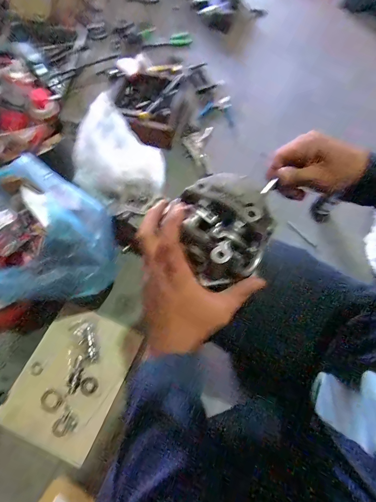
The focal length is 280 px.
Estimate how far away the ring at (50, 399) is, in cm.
63.2
